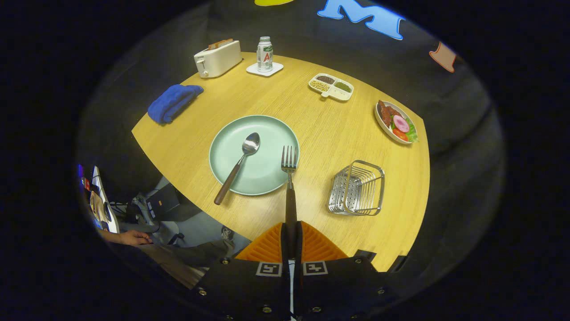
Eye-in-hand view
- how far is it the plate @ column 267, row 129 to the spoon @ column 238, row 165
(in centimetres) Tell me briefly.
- My estimate is 13.2 cm.
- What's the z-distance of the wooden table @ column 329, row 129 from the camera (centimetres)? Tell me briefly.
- Looks like 37.7 cm.
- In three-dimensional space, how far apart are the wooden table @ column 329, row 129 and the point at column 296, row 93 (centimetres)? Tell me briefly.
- Somewhere around 19.2 cm.
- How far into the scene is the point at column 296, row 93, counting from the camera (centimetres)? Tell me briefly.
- The camera is 43.0 cm from the point at column 296, row 93.
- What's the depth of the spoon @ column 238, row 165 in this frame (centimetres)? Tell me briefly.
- Maybe 29.0 cm.
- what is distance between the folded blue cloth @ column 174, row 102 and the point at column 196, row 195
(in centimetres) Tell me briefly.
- It's about 35.7 cm.
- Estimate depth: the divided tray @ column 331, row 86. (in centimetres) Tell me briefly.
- Somewhere near 44.2 cm.
